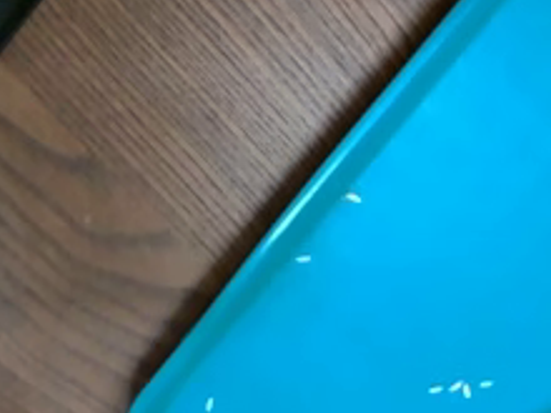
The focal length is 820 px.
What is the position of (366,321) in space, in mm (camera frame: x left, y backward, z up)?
(-33, -306, -43)

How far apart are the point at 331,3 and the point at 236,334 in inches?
4.72

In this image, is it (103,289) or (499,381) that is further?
(499,381)

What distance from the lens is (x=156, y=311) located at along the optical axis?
0.295 m

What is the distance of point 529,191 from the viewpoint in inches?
12.14

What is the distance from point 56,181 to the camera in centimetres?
28.1

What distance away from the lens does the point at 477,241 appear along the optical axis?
308mm

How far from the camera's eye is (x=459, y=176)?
0.303 meters

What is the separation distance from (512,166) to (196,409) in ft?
0.470

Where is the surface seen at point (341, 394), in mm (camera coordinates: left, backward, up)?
(-24, -309, -71)

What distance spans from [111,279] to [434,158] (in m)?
0.122

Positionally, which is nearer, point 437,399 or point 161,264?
point 161,264

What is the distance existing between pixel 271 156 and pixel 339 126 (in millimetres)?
26

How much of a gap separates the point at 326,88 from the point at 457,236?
72 millimetres

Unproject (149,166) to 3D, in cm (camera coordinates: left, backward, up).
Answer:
(4.5, -28.6, 1.4)

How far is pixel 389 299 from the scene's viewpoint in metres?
0.306

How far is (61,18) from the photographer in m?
0.272

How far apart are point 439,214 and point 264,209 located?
63mm

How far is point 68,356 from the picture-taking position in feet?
0.960

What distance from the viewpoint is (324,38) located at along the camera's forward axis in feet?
0.949
